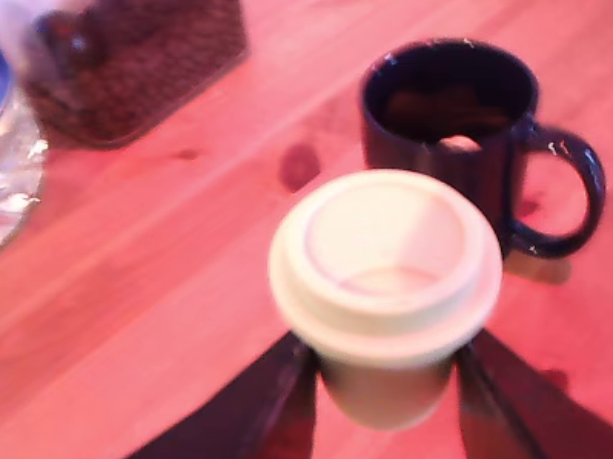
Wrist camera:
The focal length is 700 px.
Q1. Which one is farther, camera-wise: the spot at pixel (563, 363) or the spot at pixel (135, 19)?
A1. the spot at pixel (135, 19)

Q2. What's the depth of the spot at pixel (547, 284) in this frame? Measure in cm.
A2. 34.5 cm

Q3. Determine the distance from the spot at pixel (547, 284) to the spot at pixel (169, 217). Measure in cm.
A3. 20.9 cm

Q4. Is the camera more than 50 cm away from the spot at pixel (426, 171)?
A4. nope

